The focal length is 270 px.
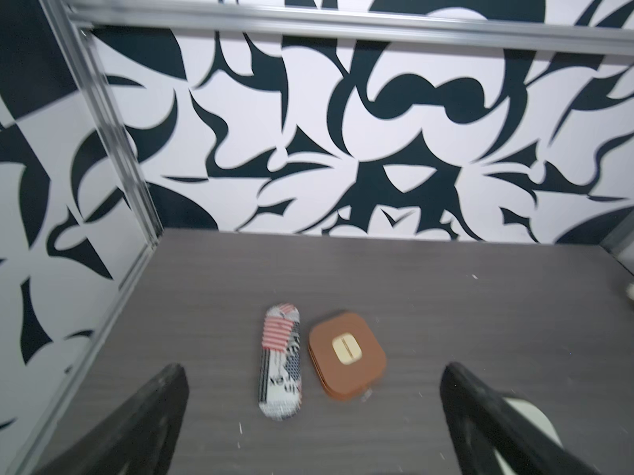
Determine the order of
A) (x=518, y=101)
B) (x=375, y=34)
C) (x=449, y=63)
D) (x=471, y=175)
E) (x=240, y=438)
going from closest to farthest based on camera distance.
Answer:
(x=240, y=438), (x=375, y=34), (x=449, y=63), (x=518, y=101), (x=471, y=175)

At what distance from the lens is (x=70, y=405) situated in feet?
1.229

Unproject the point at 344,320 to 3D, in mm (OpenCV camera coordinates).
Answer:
(48, 135, 470)

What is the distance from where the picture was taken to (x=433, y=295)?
1.862ft

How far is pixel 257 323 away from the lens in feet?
1.579

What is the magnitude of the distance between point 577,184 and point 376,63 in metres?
0.567

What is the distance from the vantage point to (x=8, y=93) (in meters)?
0.328

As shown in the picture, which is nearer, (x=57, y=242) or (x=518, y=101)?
(x=57, y=242)

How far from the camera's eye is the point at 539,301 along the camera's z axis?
0.584m

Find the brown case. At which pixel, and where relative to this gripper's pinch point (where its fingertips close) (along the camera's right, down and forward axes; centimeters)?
[348, 356], offset (5.2, 12.7, 33.0)

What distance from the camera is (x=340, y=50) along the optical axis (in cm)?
44.2

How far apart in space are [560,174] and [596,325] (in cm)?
30.5

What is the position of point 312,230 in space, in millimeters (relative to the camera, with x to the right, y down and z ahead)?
(-13, -19, 685)

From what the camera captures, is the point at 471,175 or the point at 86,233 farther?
the point at 471,175

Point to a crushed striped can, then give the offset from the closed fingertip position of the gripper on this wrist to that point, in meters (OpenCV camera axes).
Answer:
(280, 361), offset (-0.051, 0.125, 0.303)

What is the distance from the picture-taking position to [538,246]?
2.366ft

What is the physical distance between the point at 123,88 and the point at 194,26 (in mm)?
190

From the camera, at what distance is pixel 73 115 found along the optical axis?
42.3 cm

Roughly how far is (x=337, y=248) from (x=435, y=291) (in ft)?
0.751
